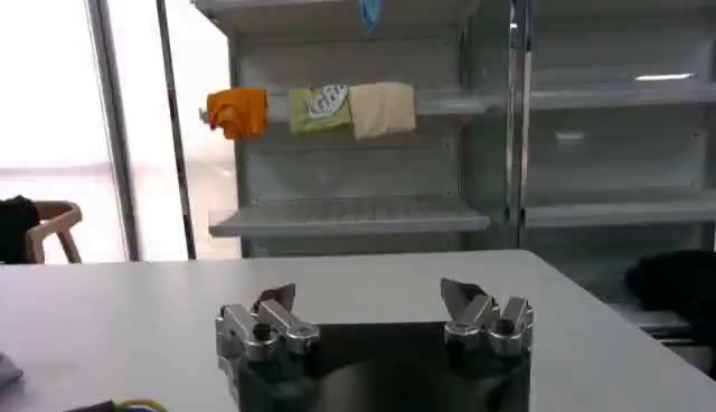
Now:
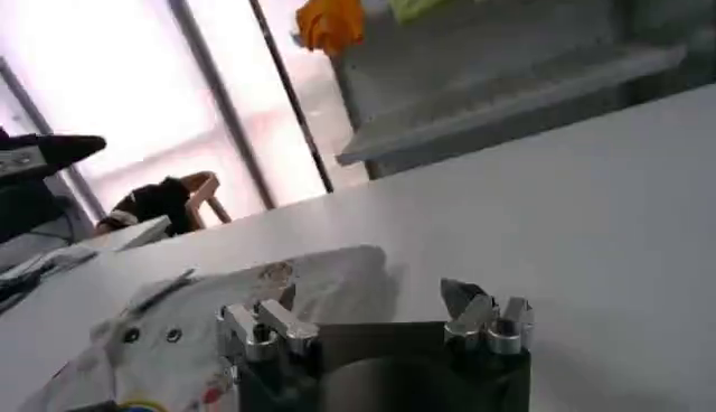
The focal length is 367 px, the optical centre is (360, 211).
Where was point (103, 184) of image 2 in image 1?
out of view
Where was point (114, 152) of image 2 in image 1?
out of view
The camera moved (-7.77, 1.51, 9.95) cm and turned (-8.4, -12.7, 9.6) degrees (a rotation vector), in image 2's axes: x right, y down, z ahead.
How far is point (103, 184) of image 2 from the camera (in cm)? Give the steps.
In image 1: out of view, so can't triangulate
Depth by eye ≈ 215.6 cm
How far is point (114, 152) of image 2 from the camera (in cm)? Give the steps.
In image 1: out of view, so can't triangulate
Depth by eye ≈ 206.0 cm
